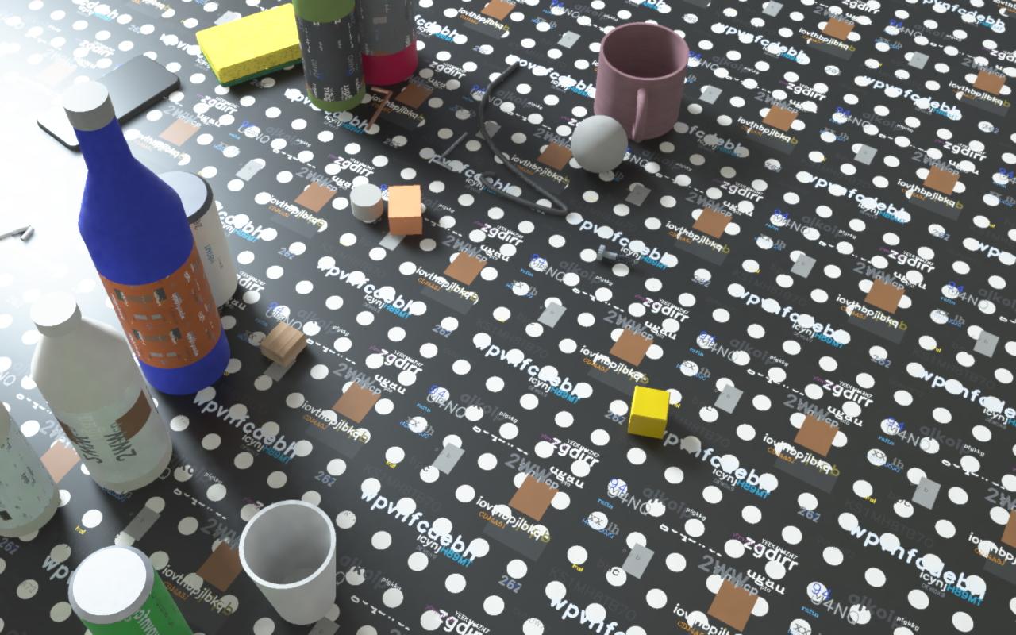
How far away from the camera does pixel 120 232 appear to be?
0.77 m

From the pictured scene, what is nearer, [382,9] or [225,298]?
[225,298]

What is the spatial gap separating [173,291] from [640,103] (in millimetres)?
488

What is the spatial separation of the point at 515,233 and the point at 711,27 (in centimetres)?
39.0

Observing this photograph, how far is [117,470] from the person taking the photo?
84.2cm

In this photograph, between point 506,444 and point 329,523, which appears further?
point 506,444

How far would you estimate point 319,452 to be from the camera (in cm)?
89.3

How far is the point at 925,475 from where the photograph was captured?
2.917ft

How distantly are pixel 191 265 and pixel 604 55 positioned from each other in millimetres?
502

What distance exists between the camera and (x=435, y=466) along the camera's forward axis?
0.89 metres

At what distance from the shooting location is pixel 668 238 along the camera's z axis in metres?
1.04

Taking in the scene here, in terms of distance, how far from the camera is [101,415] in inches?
30.84

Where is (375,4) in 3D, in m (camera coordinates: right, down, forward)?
(-0.134, -0.315, 1.085)

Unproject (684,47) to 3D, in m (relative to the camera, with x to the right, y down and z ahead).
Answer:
(0.179, -0.274, 1.093)

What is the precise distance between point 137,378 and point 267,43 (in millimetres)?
500

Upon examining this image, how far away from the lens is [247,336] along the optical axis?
3.160 ft

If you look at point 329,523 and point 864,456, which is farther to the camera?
point 864,456
